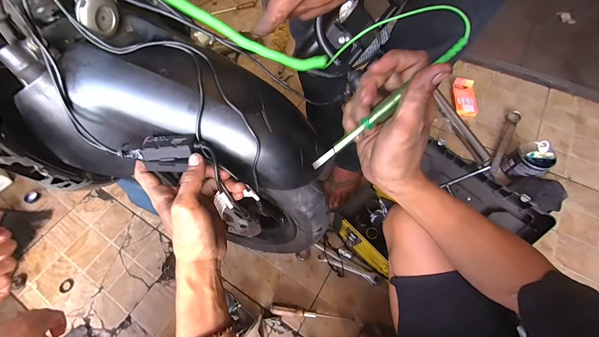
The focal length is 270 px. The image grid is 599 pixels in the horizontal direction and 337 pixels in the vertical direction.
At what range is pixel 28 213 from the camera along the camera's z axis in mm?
853

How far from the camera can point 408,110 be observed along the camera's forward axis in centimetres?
24.2

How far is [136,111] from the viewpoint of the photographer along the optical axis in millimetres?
352

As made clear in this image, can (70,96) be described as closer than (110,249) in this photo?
Yes

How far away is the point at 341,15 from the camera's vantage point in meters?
0.380

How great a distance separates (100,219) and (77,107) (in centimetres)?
65.3

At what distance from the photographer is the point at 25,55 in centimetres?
31.8

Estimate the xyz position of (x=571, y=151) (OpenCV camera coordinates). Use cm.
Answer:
(88.7, -5.5, 87.8)

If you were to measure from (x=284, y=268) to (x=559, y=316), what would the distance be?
56.7cm

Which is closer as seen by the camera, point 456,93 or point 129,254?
point 129,254

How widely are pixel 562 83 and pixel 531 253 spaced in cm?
102.7

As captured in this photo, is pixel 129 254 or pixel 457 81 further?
pixel 457 81

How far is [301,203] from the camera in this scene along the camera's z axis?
0.477 meters

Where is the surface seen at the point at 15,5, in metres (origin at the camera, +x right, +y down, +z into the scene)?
(-0.320, -0.184, 0.303)

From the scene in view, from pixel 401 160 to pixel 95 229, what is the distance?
3.068 feet

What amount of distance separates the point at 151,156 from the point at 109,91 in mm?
108

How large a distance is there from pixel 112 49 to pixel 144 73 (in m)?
0.045

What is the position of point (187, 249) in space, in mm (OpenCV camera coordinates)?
(-123, 89, 296)

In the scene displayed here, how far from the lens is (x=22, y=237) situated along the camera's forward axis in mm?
834

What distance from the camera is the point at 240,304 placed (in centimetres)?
69.8

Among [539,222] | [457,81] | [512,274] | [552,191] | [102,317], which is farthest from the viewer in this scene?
[457,81]

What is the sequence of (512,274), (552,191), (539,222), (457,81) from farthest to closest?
1. (457,81)
2. (552,191)
3. (539,222)
4. (512,274)

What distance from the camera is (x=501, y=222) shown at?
2.071ft
